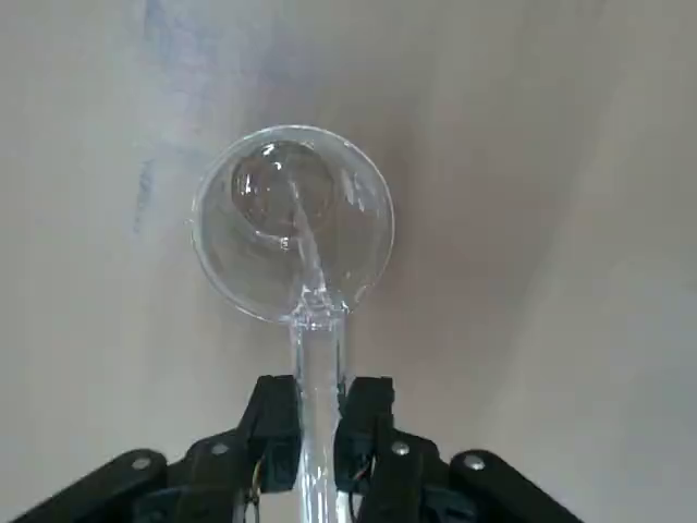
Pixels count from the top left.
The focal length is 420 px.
The scene depth at pixel (230, 189) is 23.9 cm.
In the real scene, pixel (29, 317) and pixel (405, 327) are separated by 23.1 cm, point to point.
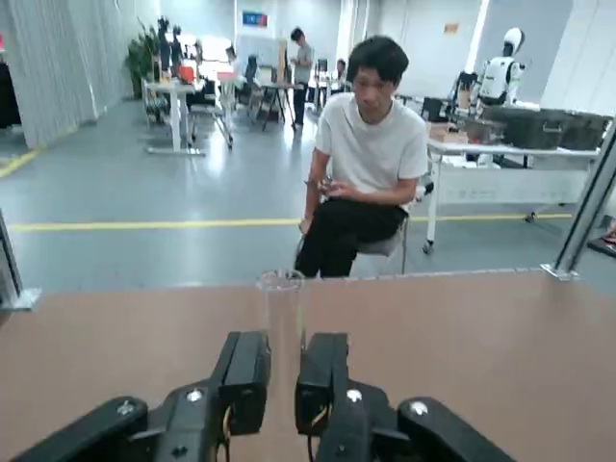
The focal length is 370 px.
The scene depth at the person @ (366, 173) is 151.5 cm.
In the real scene, the person @ (366, 173) and pixel (558, 158) are separated by 200.7 cm, point to point.
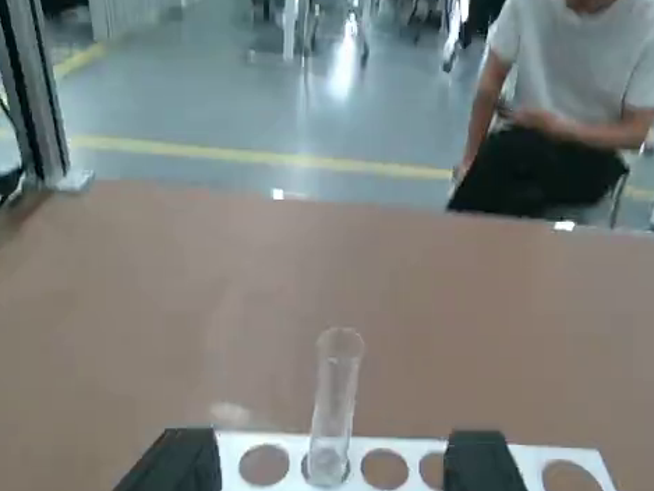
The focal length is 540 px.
The scene depth at the white shirt @ (576, 64) is 132.2 cm.
In the real scene, the white shirt @ (576, 64) and the rack @ (554, 484) are separated by 131.8 cm, point to point.
